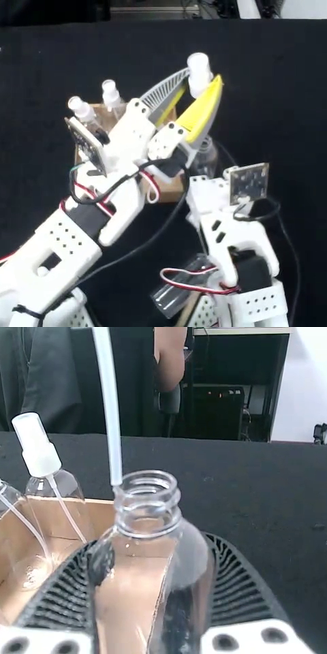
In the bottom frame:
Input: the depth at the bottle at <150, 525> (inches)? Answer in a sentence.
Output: The distance between the lens and the bottle at <150, 525> is 4.1 inches.
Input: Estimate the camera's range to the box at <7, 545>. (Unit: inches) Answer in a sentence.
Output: The distance between the lens and the box at <7, 545> is 9.9 inches.
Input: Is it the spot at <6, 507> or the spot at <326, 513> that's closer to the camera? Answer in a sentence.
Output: Out of the spot at <6, 507> and the spot at <326, 513>, closest to the camera is the spot at <6, 507>.
